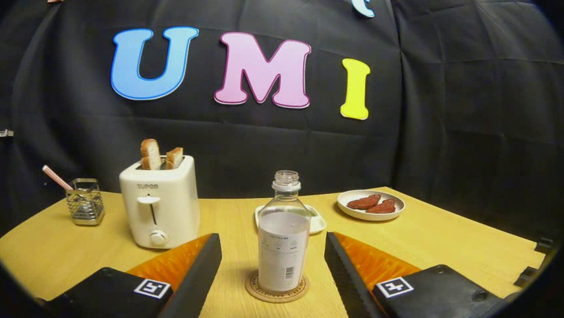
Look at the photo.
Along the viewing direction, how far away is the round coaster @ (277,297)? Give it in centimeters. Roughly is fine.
Roughly 23 cm.
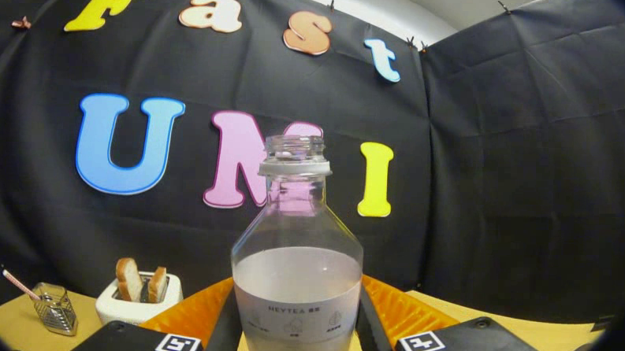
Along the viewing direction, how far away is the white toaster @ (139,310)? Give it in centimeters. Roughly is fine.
Roughly 22 cm.
